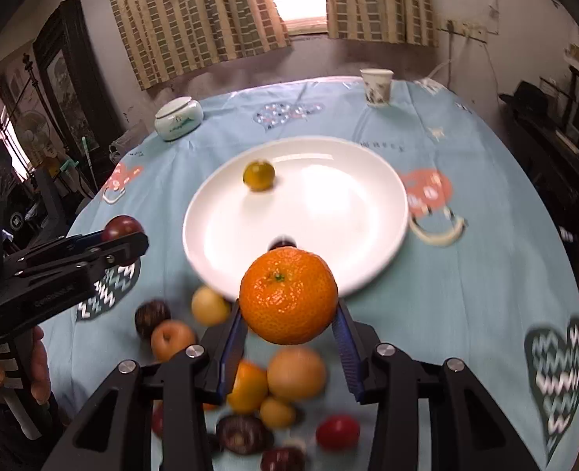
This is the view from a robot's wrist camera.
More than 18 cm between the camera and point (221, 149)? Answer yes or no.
Yes

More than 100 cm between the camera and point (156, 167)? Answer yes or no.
No

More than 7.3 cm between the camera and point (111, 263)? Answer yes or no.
Yes

